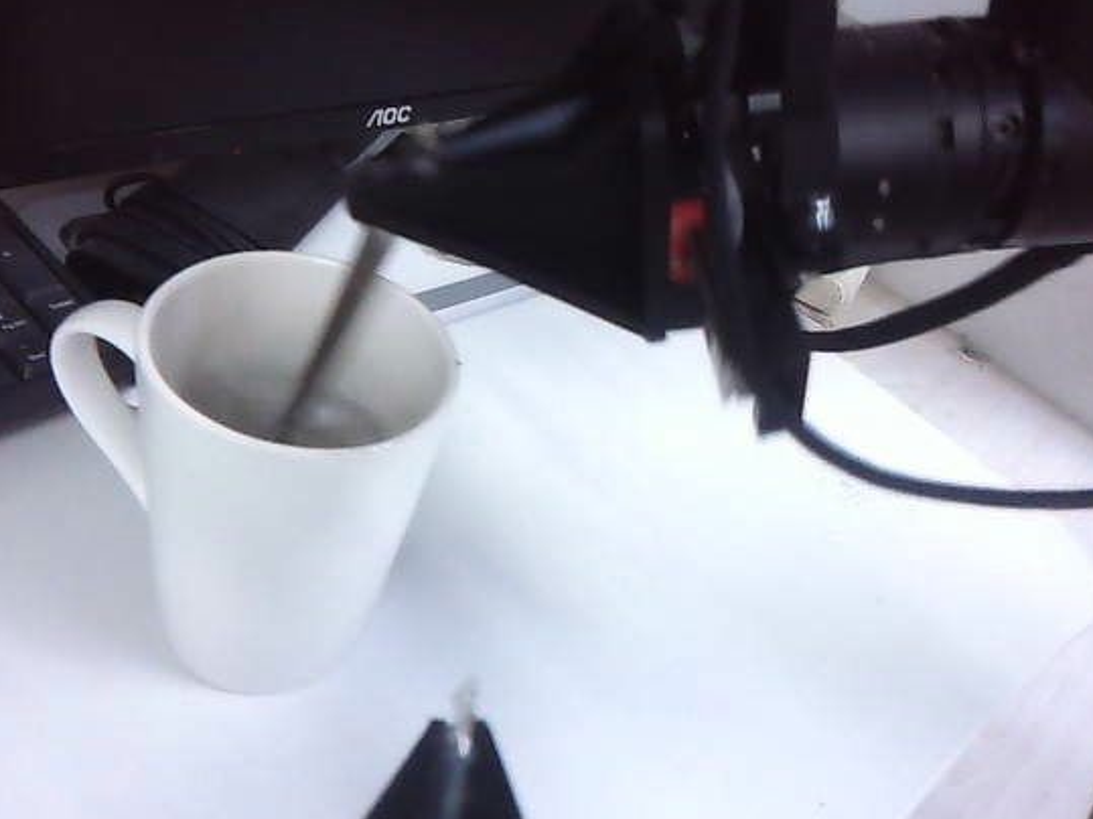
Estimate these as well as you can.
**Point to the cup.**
[274, 483]

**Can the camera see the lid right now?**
No.

